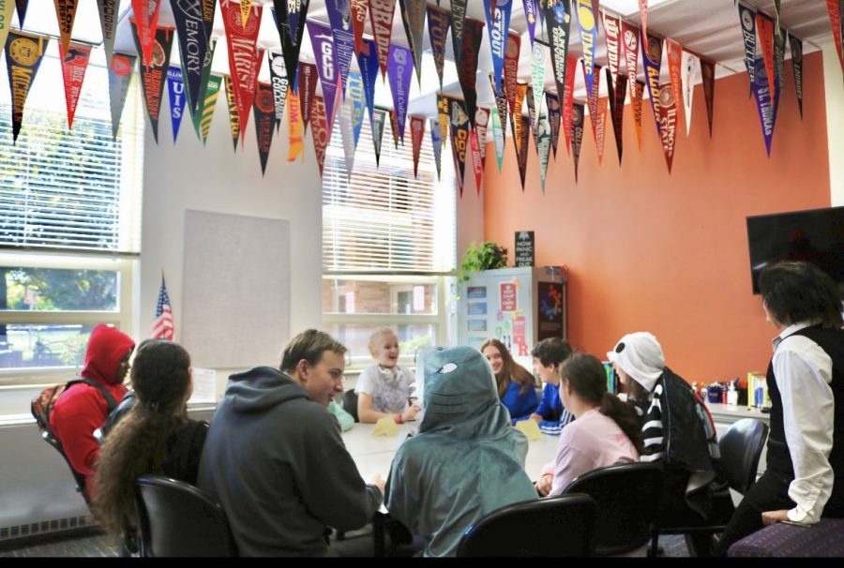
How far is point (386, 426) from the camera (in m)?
3.51
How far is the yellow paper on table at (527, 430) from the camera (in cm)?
341.0
